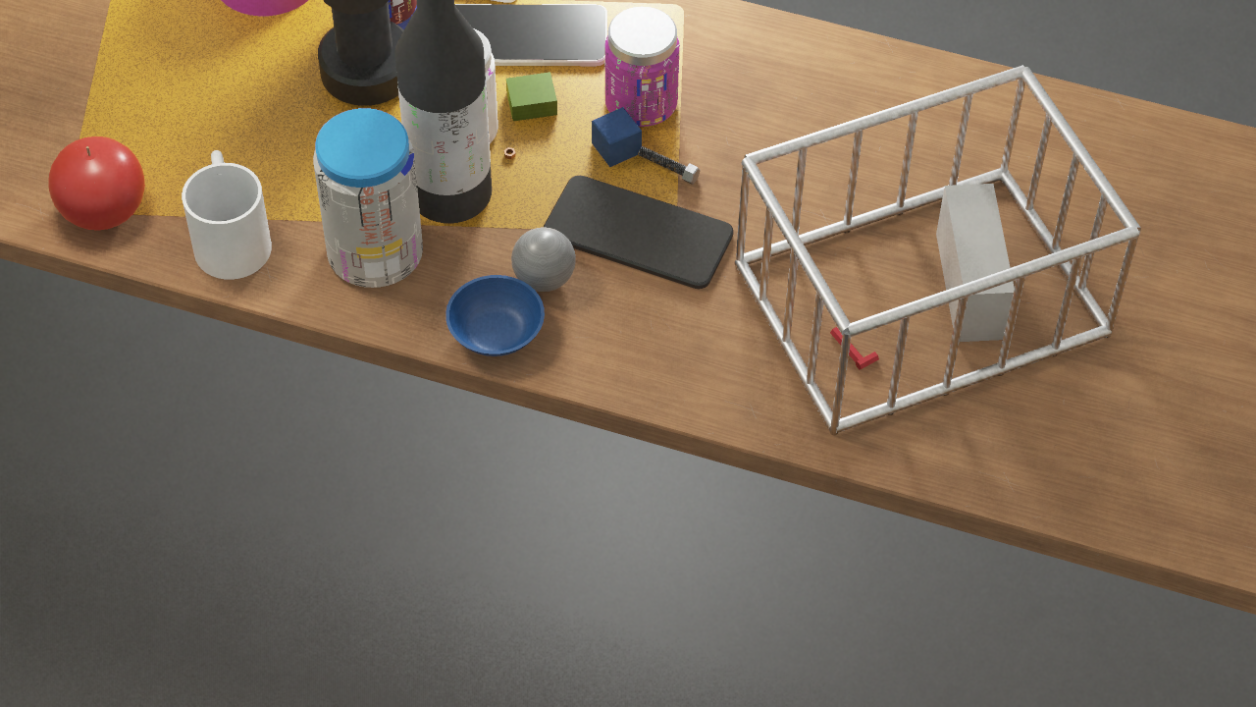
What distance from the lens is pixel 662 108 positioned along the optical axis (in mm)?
2273

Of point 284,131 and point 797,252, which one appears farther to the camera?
point 284,131

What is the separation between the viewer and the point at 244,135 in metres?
2.281

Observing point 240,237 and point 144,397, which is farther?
point 144,397

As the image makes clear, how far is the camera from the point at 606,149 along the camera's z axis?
7.375 feet

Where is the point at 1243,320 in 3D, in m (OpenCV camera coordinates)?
(0.543, -0.029, 2.165)

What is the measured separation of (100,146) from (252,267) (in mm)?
171

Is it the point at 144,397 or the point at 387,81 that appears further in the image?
the point at 144,397

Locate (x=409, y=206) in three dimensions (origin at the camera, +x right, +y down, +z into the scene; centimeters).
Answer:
(-18.8, -12.6, 211.5)

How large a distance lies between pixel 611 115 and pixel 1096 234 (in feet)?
1.501

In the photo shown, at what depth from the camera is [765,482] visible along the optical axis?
2.792 metres

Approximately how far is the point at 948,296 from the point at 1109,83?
125.2 centimetres

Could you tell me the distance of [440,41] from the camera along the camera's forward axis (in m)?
2.051

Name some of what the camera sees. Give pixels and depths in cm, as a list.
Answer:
- ball (544, 259): 213.5 cm

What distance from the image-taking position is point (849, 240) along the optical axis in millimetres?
2215

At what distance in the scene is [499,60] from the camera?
2329 mm

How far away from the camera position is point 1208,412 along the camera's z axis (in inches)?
82.95

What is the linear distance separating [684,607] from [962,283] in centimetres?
71.8
